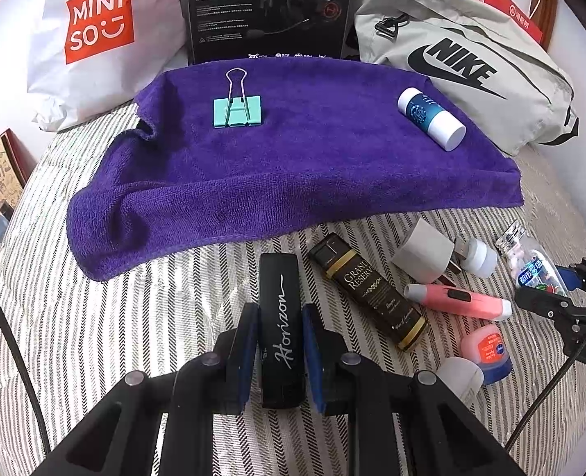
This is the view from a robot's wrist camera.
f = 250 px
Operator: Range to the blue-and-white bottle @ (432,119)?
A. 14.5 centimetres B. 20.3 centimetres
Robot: B
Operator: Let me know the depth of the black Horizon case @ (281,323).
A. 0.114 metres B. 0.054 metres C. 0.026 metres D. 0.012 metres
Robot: A
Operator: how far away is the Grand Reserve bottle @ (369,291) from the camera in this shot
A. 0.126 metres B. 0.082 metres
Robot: A
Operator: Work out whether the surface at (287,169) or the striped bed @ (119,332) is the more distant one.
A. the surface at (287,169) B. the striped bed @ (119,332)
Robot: A
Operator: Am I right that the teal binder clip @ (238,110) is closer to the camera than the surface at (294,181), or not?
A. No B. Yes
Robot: A
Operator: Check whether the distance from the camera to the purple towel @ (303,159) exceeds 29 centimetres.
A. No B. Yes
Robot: A
